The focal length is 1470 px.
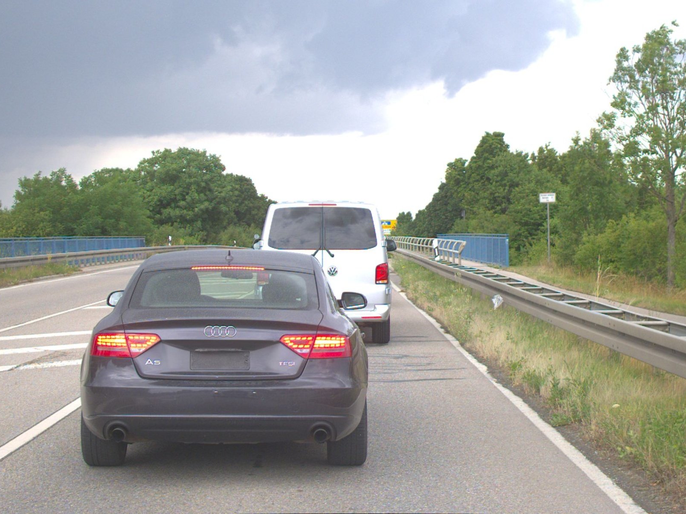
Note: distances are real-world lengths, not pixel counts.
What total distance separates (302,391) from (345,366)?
32 cm

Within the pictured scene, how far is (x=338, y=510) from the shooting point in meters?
8.15

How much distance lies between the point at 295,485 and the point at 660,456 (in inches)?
89.6

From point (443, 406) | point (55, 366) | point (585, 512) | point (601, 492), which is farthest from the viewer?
point (55, 366)

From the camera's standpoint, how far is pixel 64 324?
24.2 m

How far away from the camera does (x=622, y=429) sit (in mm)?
10204

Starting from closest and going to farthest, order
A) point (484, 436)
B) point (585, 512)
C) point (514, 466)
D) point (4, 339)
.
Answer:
point (585, 512), point (514, 466), point (484, 436), point (4, 339)

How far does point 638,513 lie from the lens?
812 centimetres

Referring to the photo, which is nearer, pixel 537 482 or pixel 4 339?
pixel 537 482

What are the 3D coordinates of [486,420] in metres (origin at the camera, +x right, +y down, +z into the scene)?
(1.18, 1.34, 12.05)

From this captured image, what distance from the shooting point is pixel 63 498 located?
8.52 m

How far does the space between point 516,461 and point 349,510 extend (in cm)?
203

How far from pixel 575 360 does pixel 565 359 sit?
11 centimetres

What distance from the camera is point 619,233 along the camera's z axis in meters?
42.3

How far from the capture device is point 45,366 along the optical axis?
16509mm

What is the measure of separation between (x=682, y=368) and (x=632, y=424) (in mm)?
998

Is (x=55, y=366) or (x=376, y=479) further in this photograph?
(x=55, y=366)

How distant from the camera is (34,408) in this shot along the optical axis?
12715 millimetres

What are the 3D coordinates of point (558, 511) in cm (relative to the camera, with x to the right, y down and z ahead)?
(120, 141, 819)

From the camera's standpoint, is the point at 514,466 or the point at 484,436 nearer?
the point at 514,466

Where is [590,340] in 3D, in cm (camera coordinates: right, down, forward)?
(287, 97, 1705)

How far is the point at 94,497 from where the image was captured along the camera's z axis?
857cm

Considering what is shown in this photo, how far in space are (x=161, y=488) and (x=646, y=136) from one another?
25.5 meters
